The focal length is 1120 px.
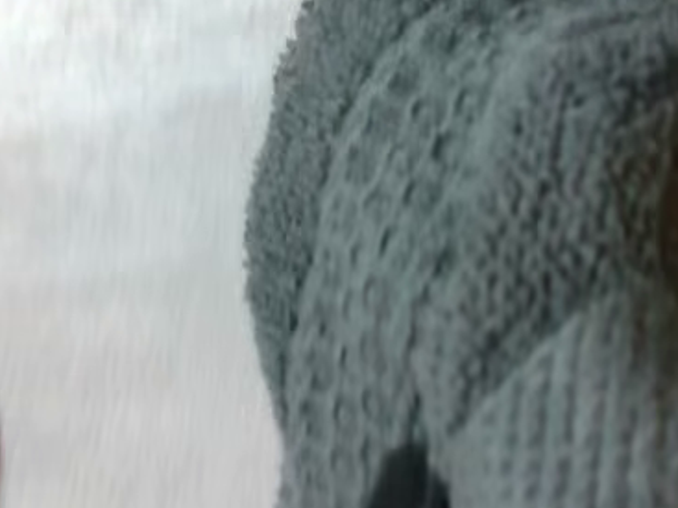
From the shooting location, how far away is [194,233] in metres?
0.601

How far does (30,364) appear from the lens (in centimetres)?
63.3

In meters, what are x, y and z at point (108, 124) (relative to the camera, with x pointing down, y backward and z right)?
(-0.074, -0.659, -0.131)

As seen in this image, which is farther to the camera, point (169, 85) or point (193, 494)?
point (169, 85)

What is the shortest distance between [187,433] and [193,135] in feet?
0.538

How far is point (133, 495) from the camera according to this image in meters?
0.569

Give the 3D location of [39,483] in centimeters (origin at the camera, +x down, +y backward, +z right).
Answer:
(11.9, -60.4, -15.5)

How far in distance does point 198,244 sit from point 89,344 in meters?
0.081

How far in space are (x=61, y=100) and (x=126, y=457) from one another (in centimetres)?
22.8

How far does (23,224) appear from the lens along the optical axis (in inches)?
26.36

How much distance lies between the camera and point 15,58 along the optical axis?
0.718 m

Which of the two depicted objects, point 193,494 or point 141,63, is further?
point 141,63

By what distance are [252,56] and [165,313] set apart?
14.7cm

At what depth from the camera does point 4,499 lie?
613mm

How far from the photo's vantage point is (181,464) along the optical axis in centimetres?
55.9

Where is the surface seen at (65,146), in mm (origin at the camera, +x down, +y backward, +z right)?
(-62, -671, -157)

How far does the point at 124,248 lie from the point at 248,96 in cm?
10.6

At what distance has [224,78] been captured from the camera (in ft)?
2.045

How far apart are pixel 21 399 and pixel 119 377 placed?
6.7 centimetres

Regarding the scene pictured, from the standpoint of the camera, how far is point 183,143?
24.58 inches
